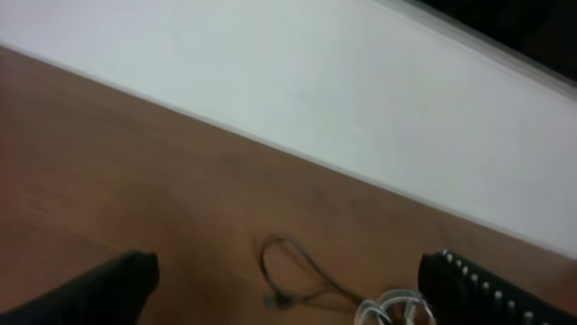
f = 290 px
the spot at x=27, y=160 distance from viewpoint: 421 millimeters
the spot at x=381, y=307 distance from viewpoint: 473 millimeters
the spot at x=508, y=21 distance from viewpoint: 524 millimeters
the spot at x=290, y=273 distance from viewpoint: 457 millimeters
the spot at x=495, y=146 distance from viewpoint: 672 millimeters
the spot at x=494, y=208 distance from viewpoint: 797 millimeters
